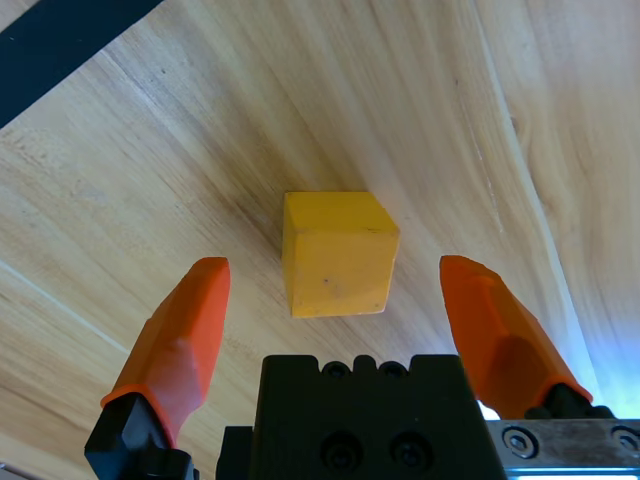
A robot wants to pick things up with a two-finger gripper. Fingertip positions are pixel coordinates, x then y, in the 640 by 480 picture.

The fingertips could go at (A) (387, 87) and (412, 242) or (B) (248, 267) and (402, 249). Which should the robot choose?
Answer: B

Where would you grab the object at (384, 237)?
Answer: [[248, 236], [403, 239]]

